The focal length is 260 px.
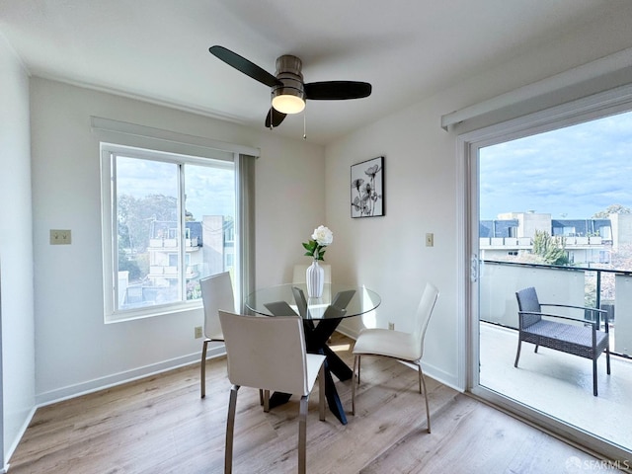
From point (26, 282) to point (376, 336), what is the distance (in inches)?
99.2

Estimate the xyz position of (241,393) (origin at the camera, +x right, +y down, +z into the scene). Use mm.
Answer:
(-600, 1259, 2082)

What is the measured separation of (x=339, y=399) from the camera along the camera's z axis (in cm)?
183

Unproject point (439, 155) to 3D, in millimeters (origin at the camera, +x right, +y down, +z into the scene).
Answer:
(1056, -694, 2205)

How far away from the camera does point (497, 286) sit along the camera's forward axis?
2.00 meters

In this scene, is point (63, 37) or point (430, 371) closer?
point (63, 37)

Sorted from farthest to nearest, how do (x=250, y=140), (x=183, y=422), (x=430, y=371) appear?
(x=250, y=140) → (x=430, y=371) → (x=183, y=422)

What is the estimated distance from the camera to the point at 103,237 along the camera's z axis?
2.19 m

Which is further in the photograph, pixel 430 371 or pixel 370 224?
pixel 370 224

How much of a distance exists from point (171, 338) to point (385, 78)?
9.63 ft

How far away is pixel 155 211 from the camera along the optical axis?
245cm

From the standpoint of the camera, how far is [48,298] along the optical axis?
6.46 feet

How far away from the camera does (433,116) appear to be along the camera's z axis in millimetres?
2246

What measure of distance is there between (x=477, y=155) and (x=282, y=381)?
2.10 meters

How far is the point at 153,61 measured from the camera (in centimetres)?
178

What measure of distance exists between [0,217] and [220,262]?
5.27 feet

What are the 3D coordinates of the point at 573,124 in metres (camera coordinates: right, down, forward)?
(1.57, -0.68, 1.58)

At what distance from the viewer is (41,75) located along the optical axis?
75.0 inches

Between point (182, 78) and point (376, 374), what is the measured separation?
9.59 feet

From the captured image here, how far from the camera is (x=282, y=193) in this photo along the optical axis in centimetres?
317

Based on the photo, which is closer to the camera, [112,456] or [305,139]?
[112,456]

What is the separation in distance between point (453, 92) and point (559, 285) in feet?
5.30

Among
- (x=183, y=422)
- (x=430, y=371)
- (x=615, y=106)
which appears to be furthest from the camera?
(x=430, y=371)
